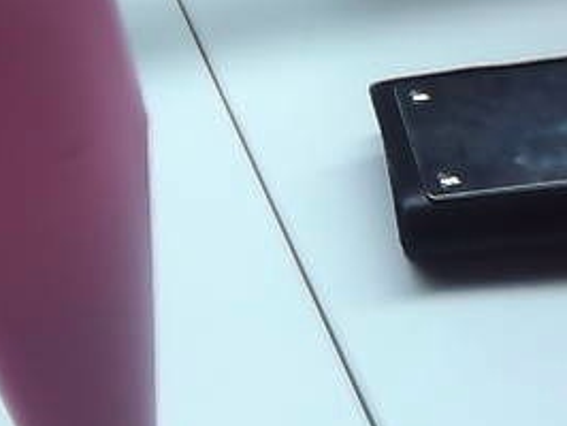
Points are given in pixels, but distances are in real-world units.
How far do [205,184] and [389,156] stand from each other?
0.229 ft

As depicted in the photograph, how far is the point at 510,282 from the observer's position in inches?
11.89

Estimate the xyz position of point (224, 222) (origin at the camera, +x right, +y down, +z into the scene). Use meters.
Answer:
(-0.020, 0.003, 0.332)

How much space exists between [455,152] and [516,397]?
3.23 inches

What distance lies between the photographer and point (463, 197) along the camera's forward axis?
0.976 ft

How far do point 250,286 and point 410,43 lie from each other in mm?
158

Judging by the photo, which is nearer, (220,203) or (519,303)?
(519,303)

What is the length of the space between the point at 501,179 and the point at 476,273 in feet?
0.10

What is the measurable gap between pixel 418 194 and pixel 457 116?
0.126 feet

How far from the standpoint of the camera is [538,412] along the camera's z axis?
0.866 feet

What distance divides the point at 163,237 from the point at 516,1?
0.21 meters

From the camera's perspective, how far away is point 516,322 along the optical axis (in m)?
0.29

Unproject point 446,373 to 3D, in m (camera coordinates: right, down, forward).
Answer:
(0.045, 0.045, 0.276)

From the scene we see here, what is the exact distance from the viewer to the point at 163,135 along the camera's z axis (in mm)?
376

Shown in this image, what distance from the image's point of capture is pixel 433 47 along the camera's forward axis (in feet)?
1.35

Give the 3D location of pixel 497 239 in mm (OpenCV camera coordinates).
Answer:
(65, 8, 300)

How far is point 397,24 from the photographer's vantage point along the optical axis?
0.43 metres

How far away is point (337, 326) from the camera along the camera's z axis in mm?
292

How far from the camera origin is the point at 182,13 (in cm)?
45.2
